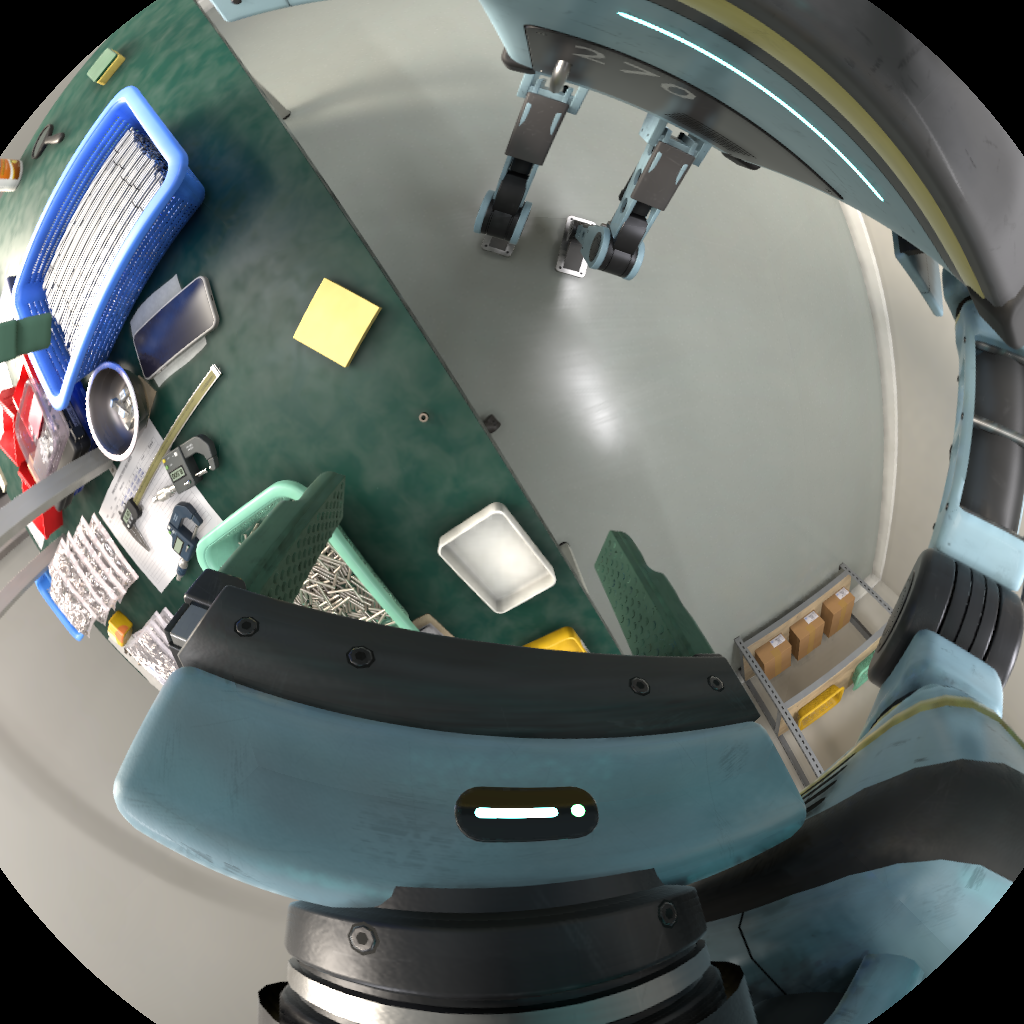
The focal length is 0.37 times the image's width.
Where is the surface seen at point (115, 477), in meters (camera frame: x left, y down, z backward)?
(0.676, -0.059, -0.382)

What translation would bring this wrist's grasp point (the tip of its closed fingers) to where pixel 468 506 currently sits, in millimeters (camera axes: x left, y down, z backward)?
(40, -12, -316)

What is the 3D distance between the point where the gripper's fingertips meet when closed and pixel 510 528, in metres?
0.333

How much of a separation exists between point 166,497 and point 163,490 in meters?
0.012

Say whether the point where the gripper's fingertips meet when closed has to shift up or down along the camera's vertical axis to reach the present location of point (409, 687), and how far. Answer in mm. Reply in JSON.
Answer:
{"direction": "down", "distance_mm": 22}

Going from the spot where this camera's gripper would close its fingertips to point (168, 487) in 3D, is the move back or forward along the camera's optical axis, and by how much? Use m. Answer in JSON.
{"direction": "forward", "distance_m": 0.239}

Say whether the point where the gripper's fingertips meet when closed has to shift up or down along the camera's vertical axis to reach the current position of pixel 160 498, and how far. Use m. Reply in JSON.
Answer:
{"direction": "up", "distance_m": 0.025}

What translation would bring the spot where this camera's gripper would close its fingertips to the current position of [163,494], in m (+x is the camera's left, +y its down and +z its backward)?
(0.507, -0.031, -0.238)

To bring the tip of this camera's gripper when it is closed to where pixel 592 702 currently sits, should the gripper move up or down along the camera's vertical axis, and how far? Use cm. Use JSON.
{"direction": "down", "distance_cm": 2.8}

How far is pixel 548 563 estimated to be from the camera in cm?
50.4

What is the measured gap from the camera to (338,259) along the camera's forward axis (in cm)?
31.6

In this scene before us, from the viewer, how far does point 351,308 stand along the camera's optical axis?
335 millimetres

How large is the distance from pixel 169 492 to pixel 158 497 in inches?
1.23

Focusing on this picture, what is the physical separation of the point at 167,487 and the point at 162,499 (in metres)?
0.027

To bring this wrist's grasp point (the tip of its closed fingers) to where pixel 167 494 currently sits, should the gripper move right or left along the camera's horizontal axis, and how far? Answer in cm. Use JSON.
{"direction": "left", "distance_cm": 49.7}

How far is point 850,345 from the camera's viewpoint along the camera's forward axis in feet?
3.575

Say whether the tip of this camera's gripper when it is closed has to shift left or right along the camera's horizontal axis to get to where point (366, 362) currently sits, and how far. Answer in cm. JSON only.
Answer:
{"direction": "left", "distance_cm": 14.8}

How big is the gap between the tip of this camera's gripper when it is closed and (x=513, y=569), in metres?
0.370

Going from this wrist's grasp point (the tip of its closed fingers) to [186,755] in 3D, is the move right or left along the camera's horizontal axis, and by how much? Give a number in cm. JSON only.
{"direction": "left", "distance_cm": 2.7}

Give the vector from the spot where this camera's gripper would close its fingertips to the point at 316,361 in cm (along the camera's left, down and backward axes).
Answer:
(20.9, -17.7, -21.4)
